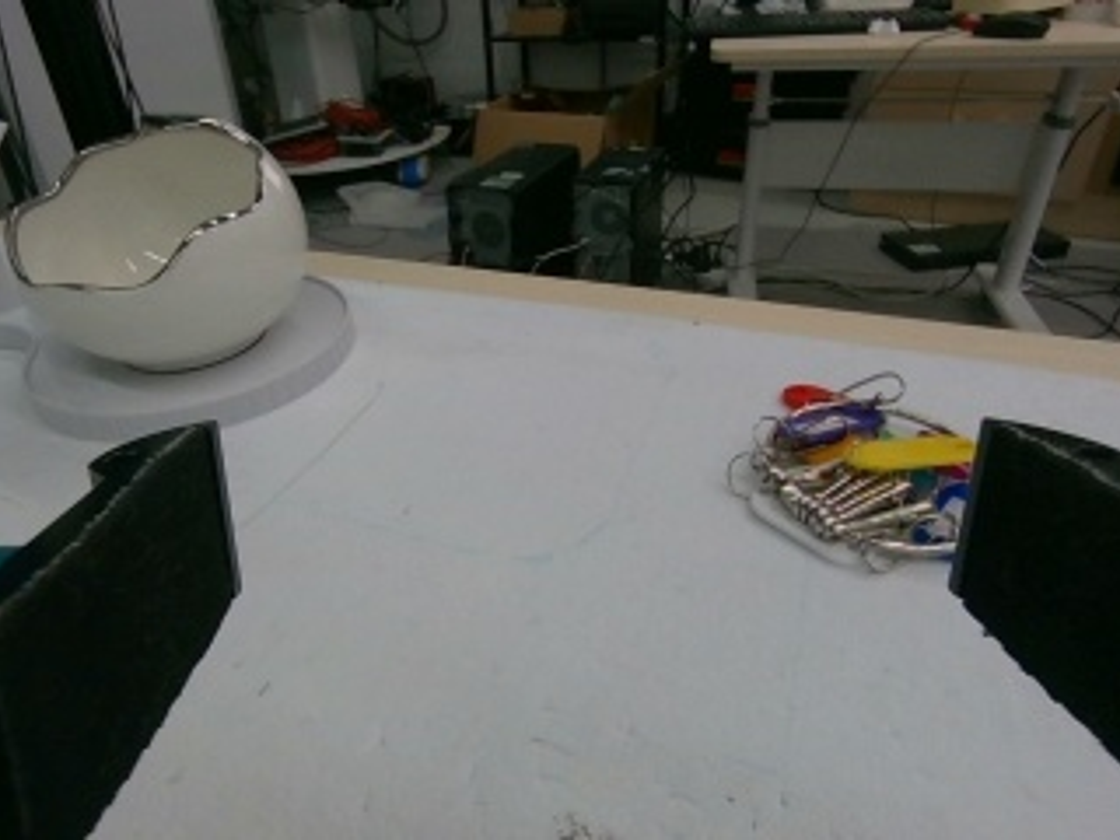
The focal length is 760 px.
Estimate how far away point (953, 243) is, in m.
2.017
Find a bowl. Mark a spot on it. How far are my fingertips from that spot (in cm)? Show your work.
Where the fingertips would meet: pixel (571, 463), depth ≈ 11.2 cm
Bowl: pixel (117, 236), depth ≈ 40.5 cm
Ahead = object depth − fingertip depth = 40.5 − 11.2 = 29.3 cm
Right of the fingertips ≈ -21.9 cm
Down from the fingertips ≈ -10.4 cm
Straight-line distance = √(ahead² + right² + down²) = √(29.3² + (-21.9)² + (-10.4)²) = 38.0 cm
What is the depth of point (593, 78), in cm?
297.7
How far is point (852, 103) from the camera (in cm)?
170.4
